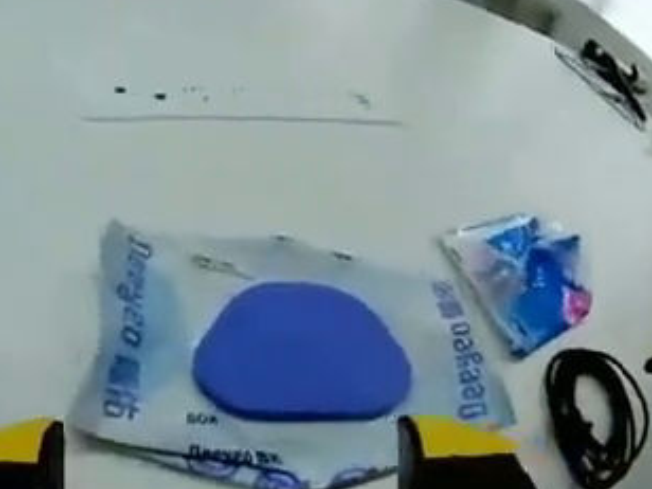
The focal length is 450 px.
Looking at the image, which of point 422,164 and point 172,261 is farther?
point 422,164

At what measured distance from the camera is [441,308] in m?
0.261

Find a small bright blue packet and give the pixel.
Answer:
[523,276]

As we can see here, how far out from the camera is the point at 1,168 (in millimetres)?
223

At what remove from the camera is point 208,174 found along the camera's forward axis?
0.935ft

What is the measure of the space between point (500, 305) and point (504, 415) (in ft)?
0.279

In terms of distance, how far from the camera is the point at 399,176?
363mm

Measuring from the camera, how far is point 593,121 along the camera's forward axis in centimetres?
79.0

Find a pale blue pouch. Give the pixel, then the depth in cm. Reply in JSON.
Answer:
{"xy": [291, 352], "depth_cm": 21.2}

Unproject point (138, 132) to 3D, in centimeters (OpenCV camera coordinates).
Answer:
(-13.0, -8.0, 28.8)

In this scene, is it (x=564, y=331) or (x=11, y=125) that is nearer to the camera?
(x=11, y=125)

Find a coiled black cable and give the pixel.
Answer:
(598, 415)

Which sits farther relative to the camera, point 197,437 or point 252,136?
point 252,136

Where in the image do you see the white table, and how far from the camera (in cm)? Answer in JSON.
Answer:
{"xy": [174, 17], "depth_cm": 42.4}

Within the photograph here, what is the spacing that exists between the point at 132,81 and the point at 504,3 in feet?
6.843

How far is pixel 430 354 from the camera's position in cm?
24.3

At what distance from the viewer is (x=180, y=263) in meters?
0.215

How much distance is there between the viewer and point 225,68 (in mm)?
381

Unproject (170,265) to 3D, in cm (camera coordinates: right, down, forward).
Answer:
(-7.6, 1.1, 21.1)

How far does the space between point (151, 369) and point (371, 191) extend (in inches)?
8.43

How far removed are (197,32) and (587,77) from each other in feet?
3.966
